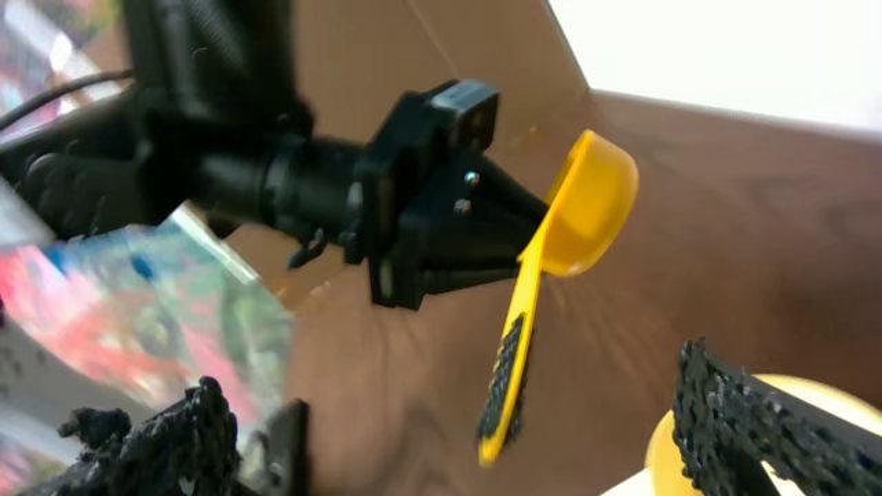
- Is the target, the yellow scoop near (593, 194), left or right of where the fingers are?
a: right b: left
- a
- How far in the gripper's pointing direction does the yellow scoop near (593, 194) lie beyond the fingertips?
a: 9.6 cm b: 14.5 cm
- a
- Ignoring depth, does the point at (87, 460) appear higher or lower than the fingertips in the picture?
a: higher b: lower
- b
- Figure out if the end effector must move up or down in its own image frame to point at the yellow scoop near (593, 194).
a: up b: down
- a
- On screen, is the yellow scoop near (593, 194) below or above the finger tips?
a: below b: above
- b
